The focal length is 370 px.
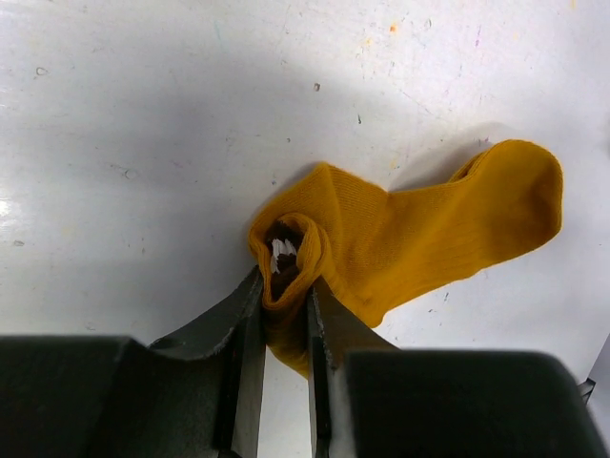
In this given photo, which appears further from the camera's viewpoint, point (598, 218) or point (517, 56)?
point (598, 218)

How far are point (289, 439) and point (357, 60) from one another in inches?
7.79

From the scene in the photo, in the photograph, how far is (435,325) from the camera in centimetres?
25.5

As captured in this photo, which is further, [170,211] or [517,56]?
[517,56]

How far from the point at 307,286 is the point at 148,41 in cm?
9.2

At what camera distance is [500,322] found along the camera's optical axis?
31.4 cm

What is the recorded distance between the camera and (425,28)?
0.162 m

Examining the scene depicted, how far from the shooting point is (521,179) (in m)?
0.208

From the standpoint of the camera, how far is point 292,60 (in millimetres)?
134

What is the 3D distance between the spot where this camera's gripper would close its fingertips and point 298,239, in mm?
15

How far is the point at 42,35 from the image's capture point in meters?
0.095

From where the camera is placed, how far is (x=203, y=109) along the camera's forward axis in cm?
12.3

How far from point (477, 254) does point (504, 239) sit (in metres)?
0.020

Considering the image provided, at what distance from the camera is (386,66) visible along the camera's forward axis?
0.158 meters

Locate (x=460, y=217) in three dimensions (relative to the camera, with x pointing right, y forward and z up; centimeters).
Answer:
(8.6, 20.4, 0.8)

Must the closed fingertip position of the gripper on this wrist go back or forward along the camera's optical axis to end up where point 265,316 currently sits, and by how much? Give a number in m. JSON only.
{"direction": "back", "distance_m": 0.040}

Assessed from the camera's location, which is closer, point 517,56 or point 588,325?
point 517,56

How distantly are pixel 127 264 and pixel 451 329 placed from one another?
0.228 meters

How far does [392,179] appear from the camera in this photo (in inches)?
7.21

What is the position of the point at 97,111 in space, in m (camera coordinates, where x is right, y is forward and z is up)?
(-0.060, 0.107, 0.035)

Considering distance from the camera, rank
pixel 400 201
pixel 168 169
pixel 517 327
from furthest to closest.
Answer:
pixel 517 327
pixel 400 201
pixel 168 169

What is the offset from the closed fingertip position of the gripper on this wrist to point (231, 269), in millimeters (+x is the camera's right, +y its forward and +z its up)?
(-23, 1, 2)

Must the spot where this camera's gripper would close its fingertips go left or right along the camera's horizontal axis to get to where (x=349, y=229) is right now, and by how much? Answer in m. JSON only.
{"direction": "right", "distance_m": 0.027}

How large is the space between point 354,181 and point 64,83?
10.9 cm

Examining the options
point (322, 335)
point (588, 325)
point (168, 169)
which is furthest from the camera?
point (588, 325)

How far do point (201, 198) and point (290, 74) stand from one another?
2.18 inches

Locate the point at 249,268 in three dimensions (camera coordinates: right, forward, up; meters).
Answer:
(-0.022, 0.155, -0.015)
